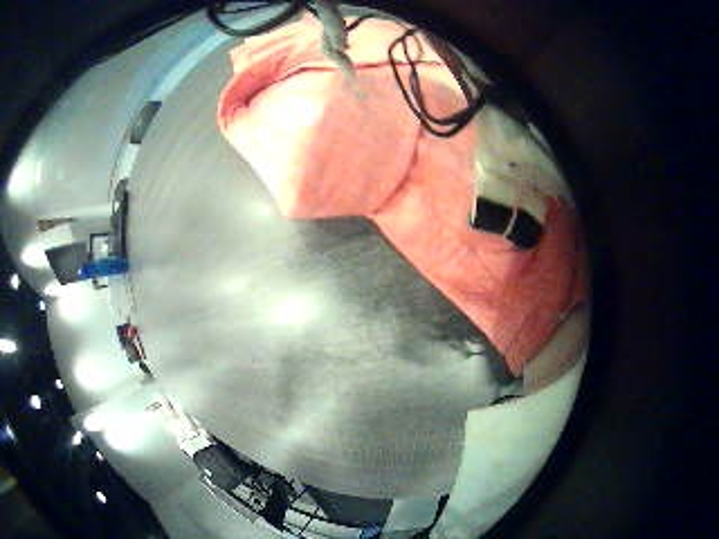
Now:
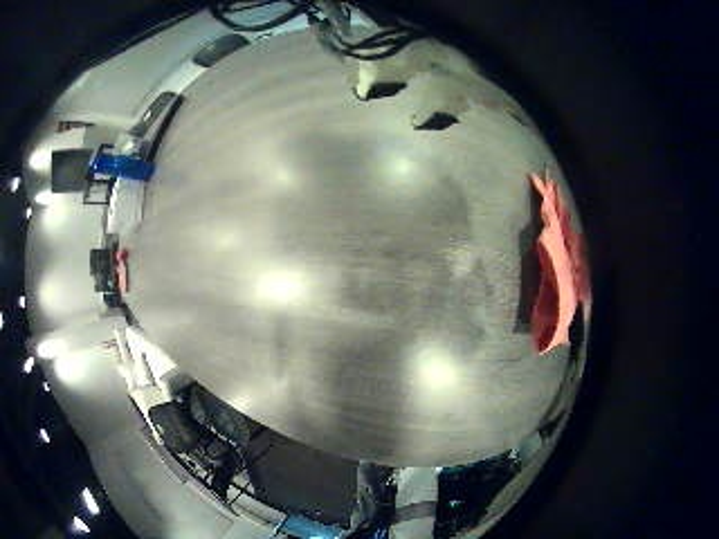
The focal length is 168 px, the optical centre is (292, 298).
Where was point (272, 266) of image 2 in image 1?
[180, 329]
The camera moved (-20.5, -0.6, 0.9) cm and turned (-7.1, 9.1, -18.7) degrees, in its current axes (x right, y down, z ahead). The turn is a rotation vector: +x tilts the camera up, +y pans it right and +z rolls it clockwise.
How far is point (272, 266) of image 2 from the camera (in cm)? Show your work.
Match in image 1: (180, 329)
Lens distortion: too large to triangulate
Estimated depth ≈ 20.9 cm
